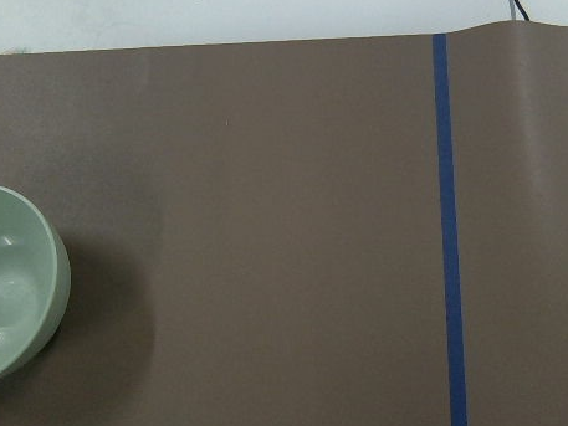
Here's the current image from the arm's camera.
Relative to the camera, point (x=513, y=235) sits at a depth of 38.1 cm.
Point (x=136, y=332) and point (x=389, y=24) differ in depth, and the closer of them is point (x=136, y=332).
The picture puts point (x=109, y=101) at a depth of 46.7 cm.
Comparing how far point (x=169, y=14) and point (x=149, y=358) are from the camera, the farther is point (x=169, y=14).
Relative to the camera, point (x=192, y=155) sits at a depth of 44.0 cm.
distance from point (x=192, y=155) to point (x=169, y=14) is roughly 23.0 cm
